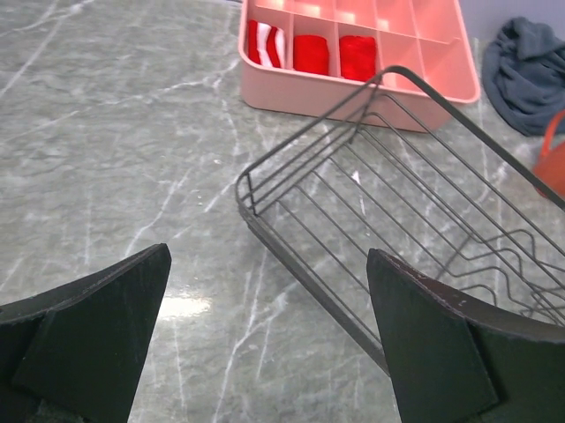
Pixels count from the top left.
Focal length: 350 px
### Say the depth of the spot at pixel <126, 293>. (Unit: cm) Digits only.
10.9

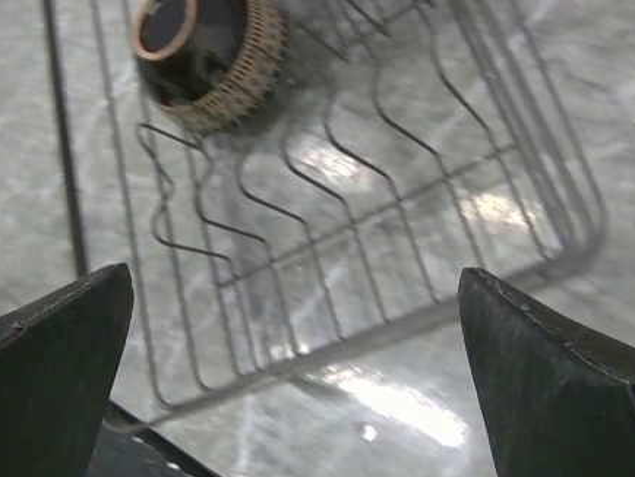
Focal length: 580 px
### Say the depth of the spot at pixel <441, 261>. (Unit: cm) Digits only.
33.2

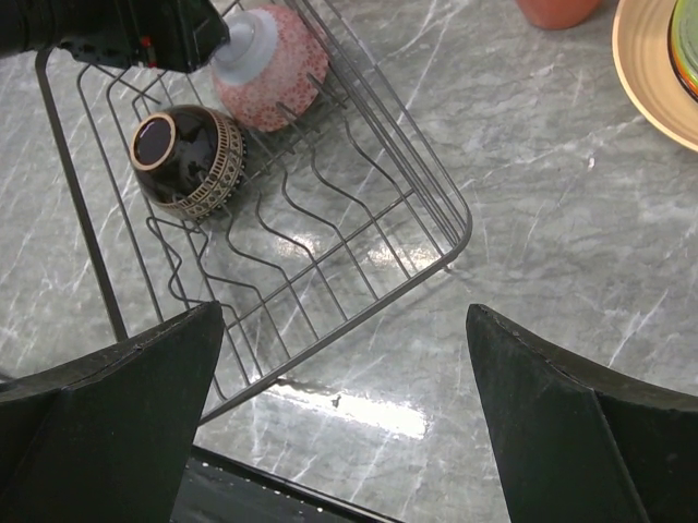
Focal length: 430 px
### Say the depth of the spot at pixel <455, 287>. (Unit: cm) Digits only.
33.0

